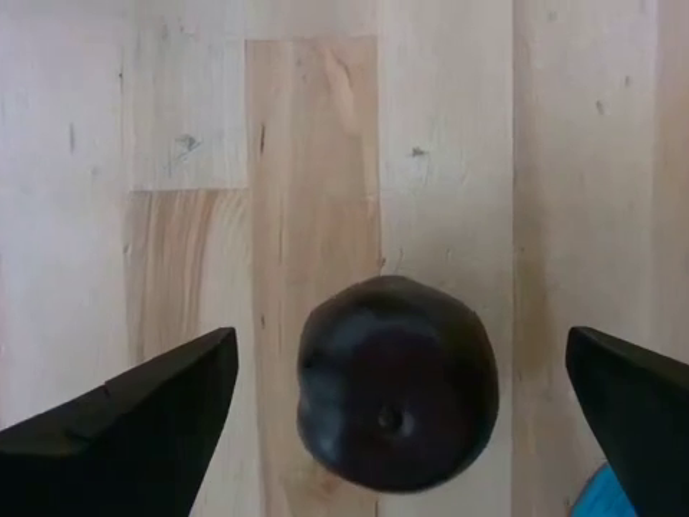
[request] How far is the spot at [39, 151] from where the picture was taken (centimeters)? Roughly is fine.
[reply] About 16 cm.
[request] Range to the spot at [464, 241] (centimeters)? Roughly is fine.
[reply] About 15 cm.
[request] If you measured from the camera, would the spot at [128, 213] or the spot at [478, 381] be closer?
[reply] The spot at [478, 381].
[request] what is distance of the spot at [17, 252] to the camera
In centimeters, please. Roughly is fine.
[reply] About 16 cm.
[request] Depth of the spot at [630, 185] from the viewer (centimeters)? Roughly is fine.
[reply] About 15 cm.
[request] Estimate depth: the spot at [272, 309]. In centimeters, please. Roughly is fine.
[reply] About 16 cm.
